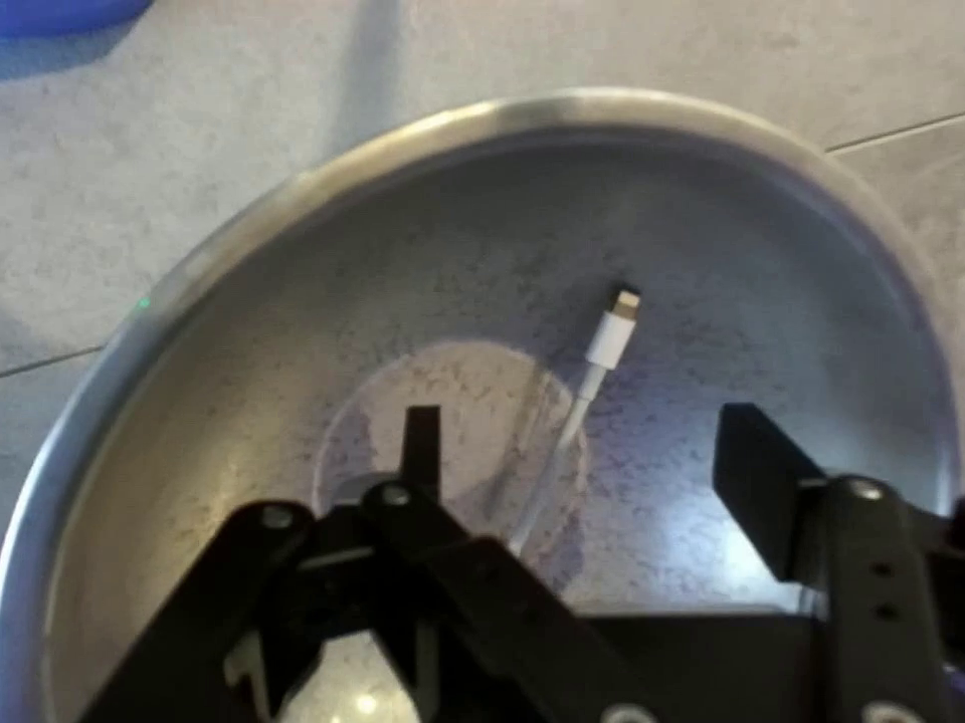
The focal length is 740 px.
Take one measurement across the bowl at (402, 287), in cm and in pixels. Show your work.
Actual size ≈ 16.6 cm
Edge pixels: (42, 449), (943, 305)
Apparent size = √((943 − 42)² + (449 − 305)²) = 912 px
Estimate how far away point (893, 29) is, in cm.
22.4
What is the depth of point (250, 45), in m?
0.17
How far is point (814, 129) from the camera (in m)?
0.23
